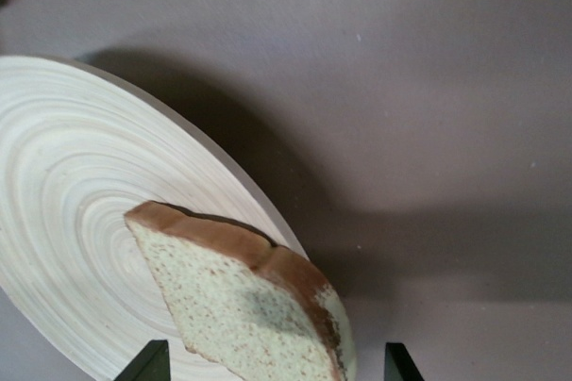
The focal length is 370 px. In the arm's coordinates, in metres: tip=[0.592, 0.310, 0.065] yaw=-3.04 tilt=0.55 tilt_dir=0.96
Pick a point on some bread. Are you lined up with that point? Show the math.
Bread: at (256, 311)
Going straight down, the gripper lands at: (285, 340)
Offset right in the image: about -0.016 m
Offset up in the image: about 0.010 m
Image right, in the arm's axes = (cos(yaw), sin(yaw)) = (cos(-3.04), sin(-3.04)) = (-0.995, -0.101)
Image up, in the arm's axes = (-sin(yaw), cos(yaw)) = (0.101, -0.995)
Move = offset right * image right + offset up * image up = -0.016 * (-0.995, -0.101) + 0.010 * (0.101, -0.995) = (0.017, -0.008) m
Target = tip + move = (0.592, 0.310) + (0.017, -0.008) = (0.609, 0.302) m
Distance to move = sqrt(0.017^2 + (-0.008)^2) = 0.019 m
Lined up (within 0.02 m)? 0.019 < 0.02, so yes
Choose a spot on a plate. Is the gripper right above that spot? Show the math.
Plate: at (76, 226)
Going straight down, the gripper lands at: (285, 340)
Offset right in the image: about -0.185 m
Offset up in the image: about -0.003 m
Image right, in the arm's axes = (cos(yaw), sin(yaw)) = (cos(-3.04), sin(-3.04)) = (-0.995, -0.101)
Image up, in the arm's axes = (-sin(yaw), cos(yaw)) = (0.101, -0.995)
Move = offset right * image right + offset up * image up = -0.185 * (-0.995, -0.101) + (-0.003) * (0.101, -0.995) = (0.184, 0.022) m
Target = tip + move = (0.592, 0.310) + (0.184, 0.022) = (0.776, 0.332) m
Distance to move = sqrt(0.184^2 + 0.022^2) = 0.185 m
Lined up (within 0.02 m)? 0.185 >= 0.02, so no
